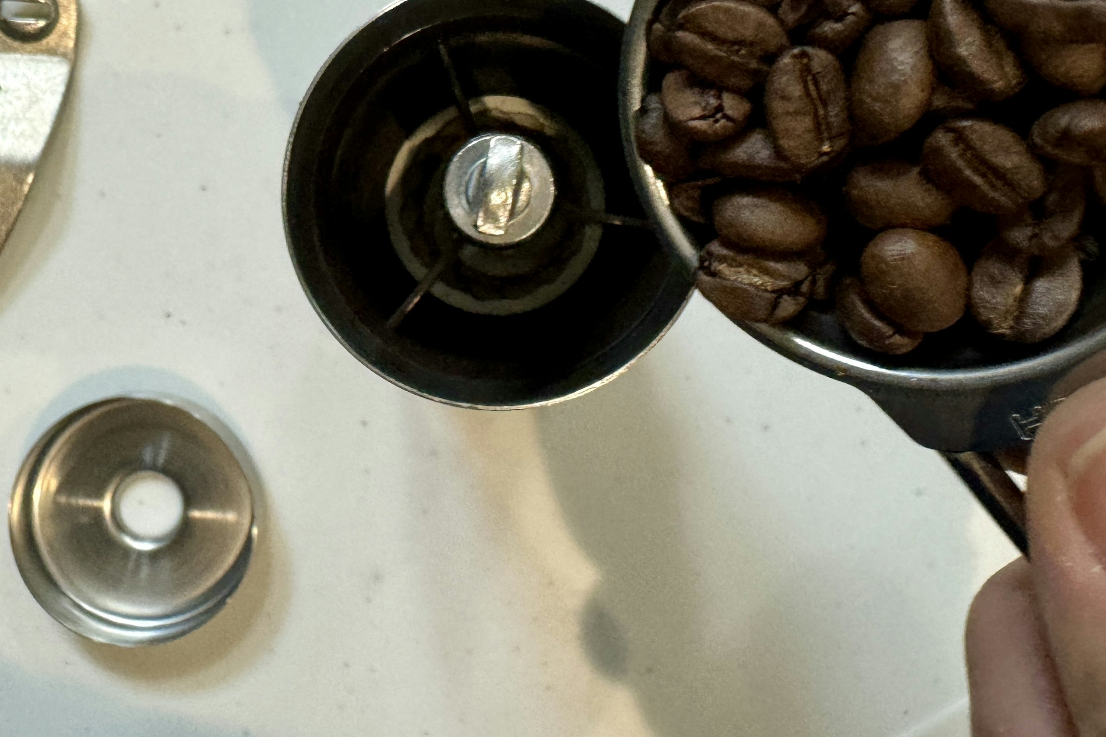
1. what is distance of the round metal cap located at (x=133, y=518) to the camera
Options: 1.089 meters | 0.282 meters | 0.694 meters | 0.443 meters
0.282 meters
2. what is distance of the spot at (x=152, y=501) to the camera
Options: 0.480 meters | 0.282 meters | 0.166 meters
0.282 meters
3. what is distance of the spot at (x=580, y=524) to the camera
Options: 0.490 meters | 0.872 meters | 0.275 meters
0.275 meters
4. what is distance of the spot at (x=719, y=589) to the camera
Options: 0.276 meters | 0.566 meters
0.276 meters
